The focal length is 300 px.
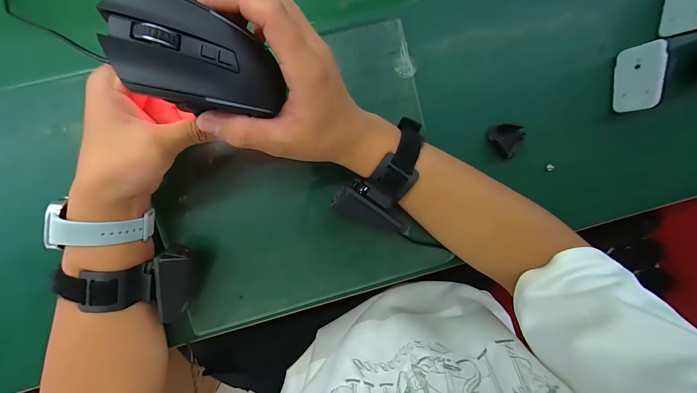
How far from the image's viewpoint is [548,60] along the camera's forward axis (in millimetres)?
391

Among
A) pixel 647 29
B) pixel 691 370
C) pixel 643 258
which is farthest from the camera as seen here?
pixel 643 258

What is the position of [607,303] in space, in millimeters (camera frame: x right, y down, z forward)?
(192, 79, 220)

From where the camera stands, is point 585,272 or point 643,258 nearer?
point 585,272

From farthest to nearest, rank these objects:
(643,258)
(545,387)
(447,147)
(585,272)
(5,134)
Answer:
(643,258) > (447,147) > (5,134) > (585,272) > (545,387)

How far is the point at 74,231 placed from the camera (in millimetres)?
235

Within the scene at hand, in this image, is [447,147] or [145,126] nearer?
[145,126]

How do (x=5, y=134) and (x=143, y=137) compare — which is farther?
(x=5, y=134)

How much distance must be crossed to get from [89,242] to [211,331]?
15.1cm

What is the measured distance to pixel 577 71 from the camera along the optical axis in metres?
0.374

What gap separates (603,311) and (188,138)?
0.337 m

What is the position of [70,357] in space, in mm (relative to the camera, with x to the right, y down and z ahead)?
(-242, 140, 258)

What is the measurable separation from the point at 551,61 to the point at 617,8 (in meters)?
0.077

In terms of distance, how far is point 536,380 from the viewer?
0.227m

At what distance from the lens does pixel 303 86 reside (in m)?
0.202

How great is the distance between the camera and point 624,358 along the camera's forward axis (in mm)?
194

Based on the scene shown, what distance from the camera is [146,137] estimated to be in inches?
8.51

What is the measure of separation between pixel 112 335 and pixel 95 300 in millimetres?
49

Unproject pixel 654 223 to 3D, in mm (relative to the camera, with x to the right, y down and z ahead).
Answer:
(644, 58, 625)

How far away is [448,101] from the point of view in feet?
1.739

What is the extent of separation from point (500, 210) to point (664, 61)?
0.745 ft

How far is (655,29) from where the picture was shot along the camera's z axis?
343 millimetres

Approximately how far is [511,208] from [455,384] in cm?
16.8
